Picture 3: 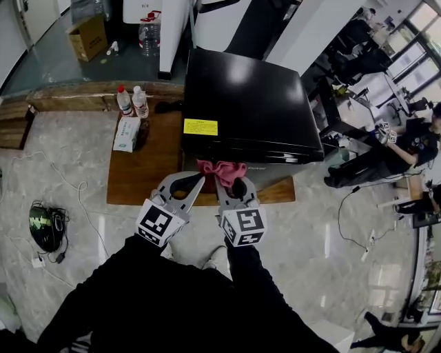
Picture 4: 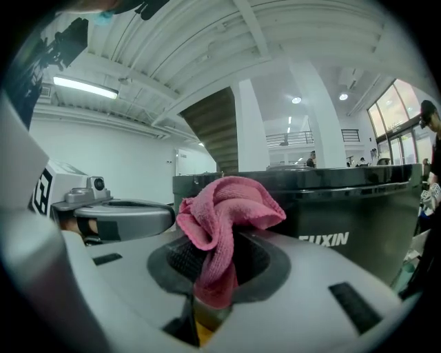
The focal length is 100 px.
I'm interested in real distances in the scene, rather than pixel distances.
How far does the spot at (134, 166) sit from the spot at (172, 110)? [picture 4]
5.8ft.
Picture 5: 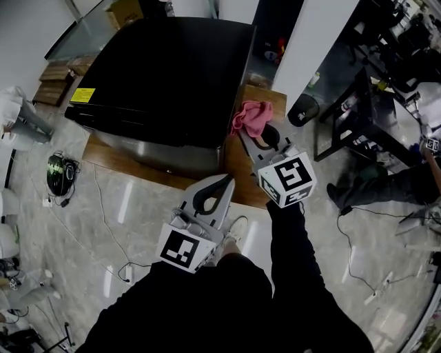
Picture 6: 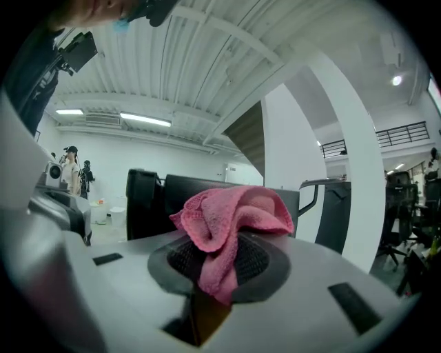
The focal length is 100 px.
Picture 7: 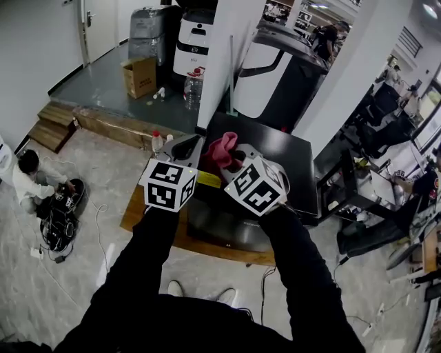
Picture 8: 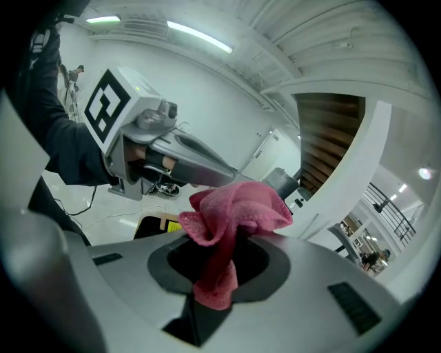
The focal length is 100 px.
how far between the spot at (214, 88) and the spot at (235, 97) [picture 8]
2.0ft.
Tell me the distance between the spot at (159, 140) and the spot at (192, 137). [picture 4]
3.6ft.
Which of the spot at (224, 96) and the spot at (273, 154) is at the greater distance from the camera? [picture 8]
The spot at (273, 154).
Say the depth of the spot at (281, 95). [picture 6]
5.5ft.
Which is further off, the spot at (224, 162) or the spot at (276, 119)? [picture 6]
The spot at (224, 162).
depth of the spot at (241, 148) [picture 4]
4.1ft.
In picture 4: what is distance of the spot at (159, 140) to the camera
9.7ft.
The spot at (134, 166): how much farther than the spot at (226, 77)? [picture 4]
3.8ft.
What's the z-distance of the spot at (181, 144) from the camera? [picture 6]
10.1ft.
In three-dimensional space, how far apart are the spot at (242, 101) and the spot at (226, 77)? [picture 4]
1.4ft.
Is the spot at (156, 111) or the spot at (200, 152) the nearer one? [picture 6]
The spot at (156, 111).
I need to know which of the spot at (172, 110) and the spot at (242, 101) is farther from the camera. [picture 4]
The spot at (172, 110).
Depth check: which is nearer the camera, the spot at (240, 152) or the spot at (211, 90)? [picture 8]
The spot at (211, 90).
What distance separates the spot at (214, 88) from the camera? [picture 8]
7.5ft.
